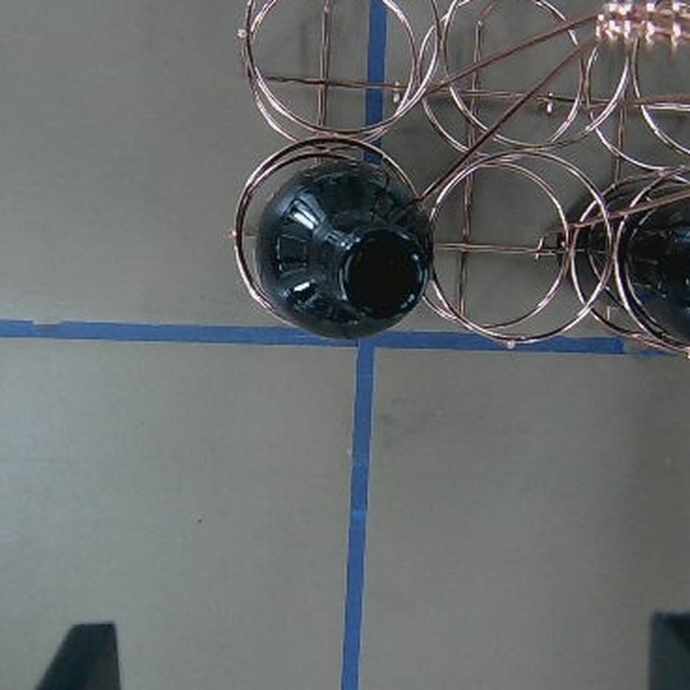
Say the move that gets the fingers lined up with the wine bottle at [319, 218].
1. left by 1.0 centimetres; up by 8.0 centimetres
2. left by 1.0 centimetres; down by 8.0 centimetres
1
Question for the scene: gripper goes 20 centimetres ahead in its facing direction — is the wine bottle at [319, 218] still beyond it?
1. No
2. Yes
1
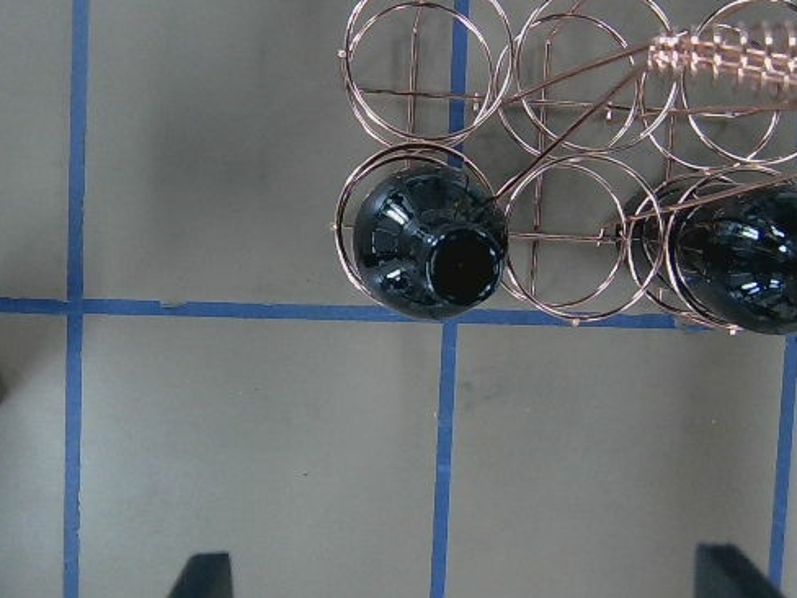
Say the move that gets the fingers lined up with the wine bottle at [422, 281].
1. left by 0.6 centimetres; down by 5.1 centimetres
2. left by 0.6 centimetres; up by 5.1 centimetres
2
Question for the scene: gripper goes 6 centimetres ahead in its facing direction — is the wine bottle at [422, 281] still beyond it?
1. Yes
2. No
1
